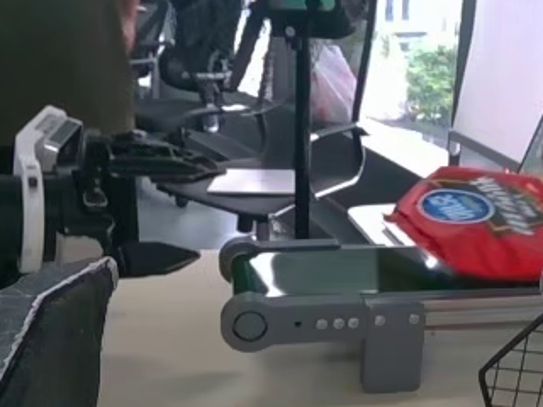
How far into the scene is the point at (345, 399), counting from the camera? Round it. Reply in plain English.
Roughly 18 inches.
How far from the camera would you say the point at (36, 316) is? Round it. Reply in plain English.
About 3 inches.
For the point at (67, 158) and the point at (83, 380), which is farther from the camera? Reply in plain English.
The point at (67, 158) sits farther back.
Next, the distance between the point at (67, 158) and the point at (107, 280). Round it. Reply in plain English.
Estimated: 12 inches.
